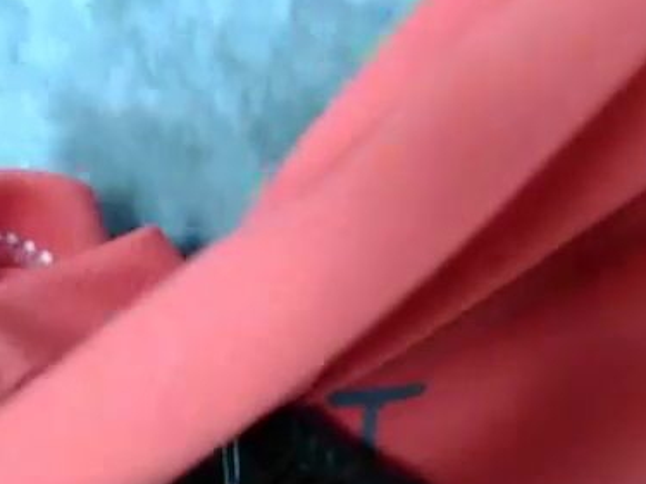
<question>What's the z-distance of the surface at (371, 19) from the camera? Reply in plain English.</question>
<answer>The camera is 10.4 centimetres from the surface at (371, 19).</answer>
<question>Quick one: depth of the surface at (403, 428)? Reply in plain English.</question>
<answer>Approximately 11.4 centimetres.</answer>
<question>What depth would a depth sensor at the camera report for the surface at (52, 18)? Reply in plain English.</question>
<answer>Roughly 10.3 centimetres from the viewpoint.</answer>
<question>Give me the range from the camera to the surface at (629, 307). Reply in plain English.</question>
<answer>10.8 centimetres or so.</answer>
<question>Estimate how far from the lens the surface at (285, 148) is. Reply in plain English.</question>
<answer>Around 11.0 centimetres.</answer>
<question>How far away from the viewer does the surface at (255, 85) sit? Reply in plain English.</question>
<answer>It's about 10.7 centimetres away.</answer>
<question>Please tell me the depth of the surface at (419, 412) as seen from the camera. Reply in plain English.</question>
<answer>It's roughly 11.4 centimetres from the lens.</answer>
